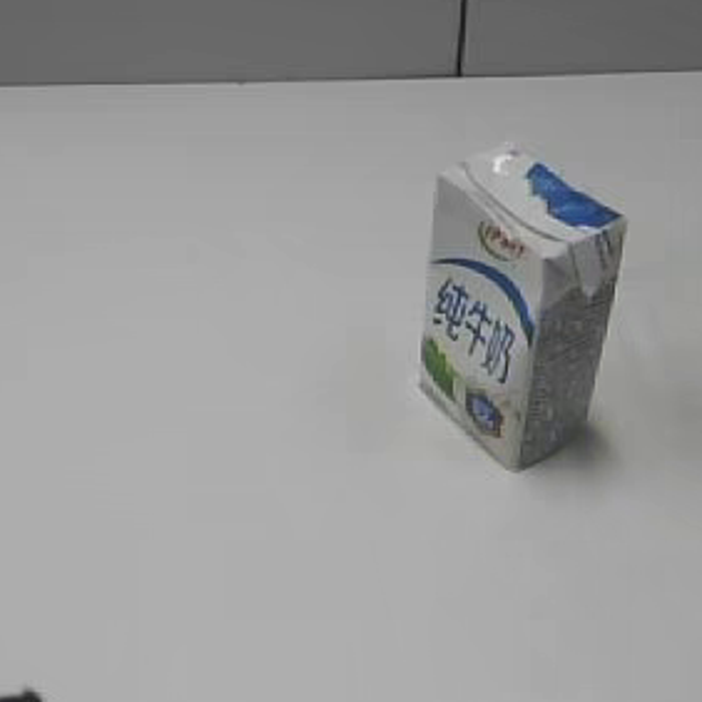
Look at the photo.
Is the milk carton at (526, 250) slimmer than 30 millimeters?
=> Nope.
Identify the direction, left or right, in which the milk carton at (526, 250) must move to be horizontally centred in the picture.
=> Left.
